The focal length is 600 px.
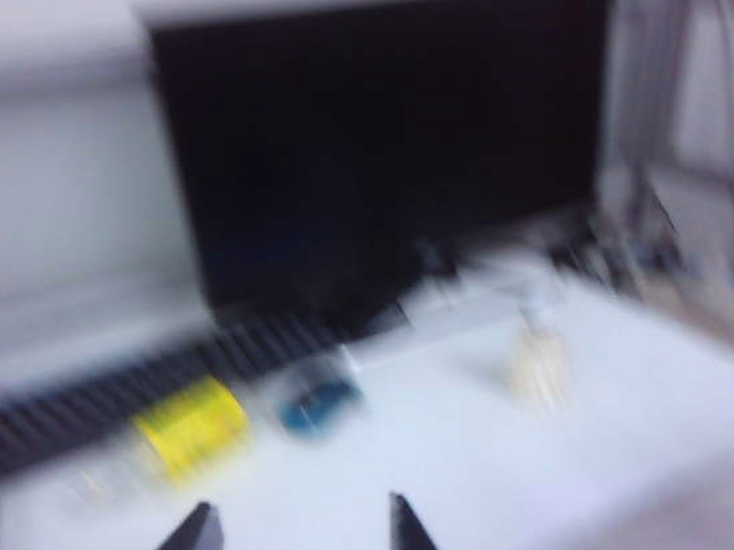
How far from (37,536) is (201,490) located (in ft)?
0.446

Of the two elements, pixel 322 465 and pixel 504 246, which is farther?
pixel 504 246

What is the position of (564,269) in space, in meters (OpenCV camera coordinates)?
(0.279, -0.008, 0.857)

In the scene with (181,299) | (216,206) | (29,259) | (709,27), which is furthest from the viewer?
(709,27)

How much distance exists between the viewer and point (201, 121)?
570 mm

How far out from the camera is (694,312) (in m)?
0.828

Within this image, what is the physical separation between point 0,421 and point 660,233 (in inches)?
38.79

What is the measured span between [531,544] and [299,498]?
19.4 cm

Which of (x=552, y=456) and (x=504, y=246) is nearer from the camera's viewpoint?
(x=552, y=456)

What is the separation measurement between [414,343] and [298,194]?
22.7 cm

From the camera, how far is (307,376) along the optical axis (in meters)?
0.630

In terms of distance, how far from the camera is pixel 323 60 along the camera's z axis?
23.48 inches

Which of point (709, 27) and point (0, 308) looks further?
point (709, 27)

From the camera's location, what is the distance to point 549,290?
806 mm

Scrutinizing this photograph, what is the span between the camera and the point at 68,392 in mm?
652

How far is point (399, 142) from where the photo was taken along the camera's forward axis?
0.674 metres

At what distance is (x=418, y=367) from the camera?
0.680 metres

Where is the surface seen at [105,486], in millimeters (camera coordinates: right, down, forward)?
(-236, 192, 548)

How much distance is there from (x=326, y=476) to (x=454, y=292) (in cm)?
35.2

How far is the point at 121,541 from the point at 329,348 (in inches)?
11.14

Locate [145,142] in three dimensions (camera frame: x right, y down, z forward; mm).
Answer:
(-244, -146, 665)

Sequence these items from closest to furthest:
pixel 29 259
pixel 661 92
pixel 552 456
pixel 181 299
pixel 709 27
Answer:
pixel 552 456 → pixel 29 259 → pixel 181 299 → pixel 709 27 → pixel 661 92

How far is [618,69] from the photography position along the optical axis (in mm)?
935
